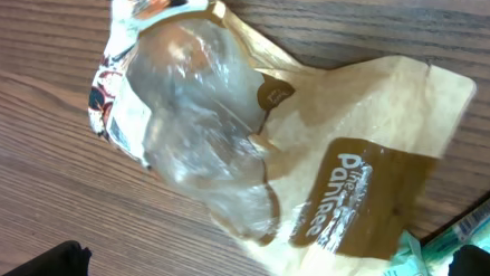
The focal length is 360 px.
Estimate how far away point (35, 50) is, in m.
0.258
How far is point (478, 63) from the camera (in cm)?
20.2
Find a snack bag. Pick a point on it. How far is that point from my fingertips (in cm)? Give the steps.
Where the fingertips would meet: at (278, 262), depth ≈ 9.5 cm
Snack bag: at (303, 146), depth ≈ 17.9 cm
Ahead = object depth - fingertip depth = 17.9 - 9.5 = 8.4 cm
Right of the fingertips ≈ 1.2 cm
Down from the fingertips ≈ -2.6 cm
Distance = √(ahead² + right² + down²) = √(8.4² + 1.2² + (-2.6)²) = 8.9 cm
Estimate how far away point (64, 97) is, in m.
0.265
